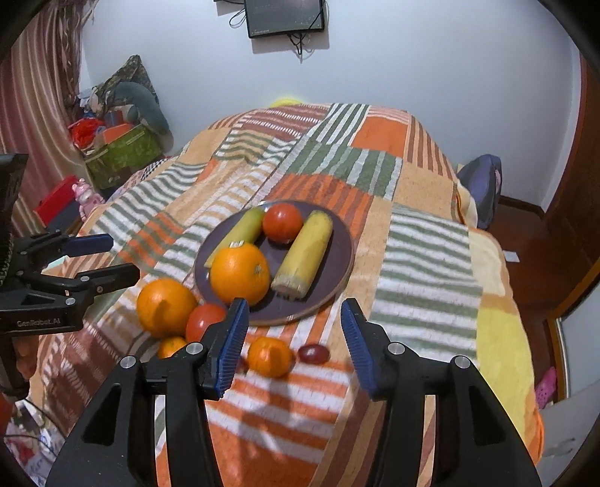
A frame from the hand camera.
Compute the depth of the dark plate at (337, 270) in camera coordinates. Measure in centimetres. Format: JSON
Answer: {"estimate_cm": 23.8}
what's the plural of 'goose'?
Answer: the plural of 'goose' is 'geese'.
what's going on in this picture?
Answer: black robot grippers with blue tips are reaching over a bed with a patchwork cover, where fruit and veg sit on and around a dark plate.
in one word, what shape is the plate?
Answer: round
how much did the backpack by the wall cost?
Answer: can't tell from a photo
